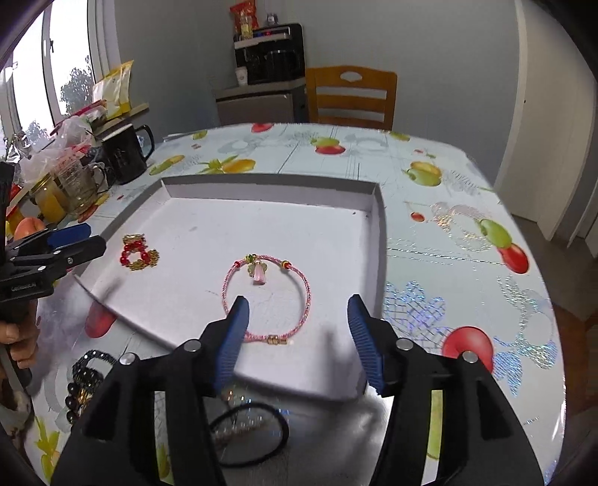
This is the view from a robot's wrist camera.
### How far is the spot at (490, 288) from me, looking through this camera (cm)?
It's about 15.4 centimeters away.

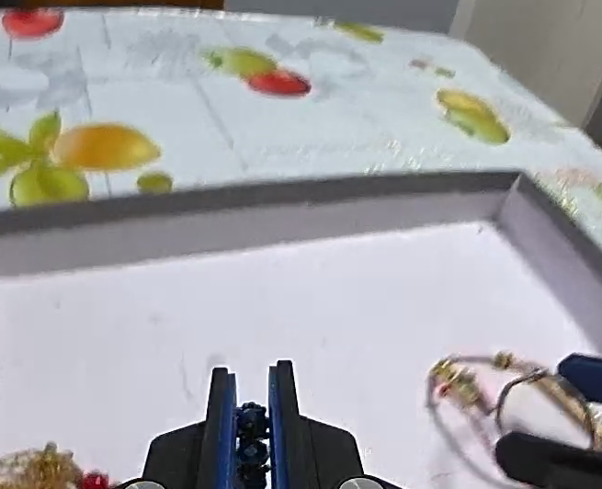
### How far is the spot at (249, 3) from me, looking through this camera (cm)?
It's about 133.9 centimeters away.

